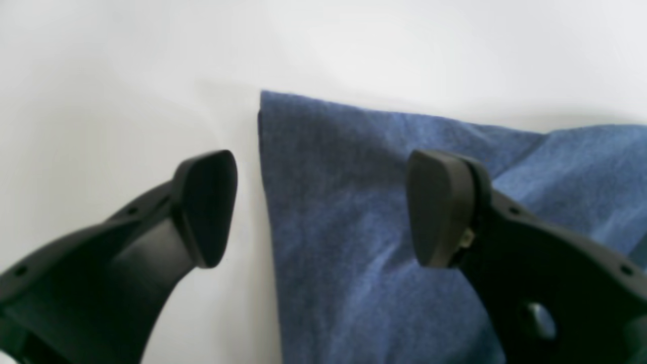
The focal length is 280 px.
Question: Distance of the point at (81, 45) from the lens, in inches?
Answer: 4.5 in

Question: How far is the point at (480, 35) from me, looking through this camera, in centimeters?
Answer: 15.2 cm

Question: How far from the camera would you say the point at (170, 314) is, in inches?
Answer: 5.1 in

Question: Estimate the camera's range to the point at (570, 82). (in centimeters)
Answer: 16.8 cm

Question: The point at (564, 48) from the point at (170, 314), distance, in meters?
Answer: 0.266 m

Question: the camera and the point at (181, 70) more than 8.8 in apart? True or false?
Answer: false

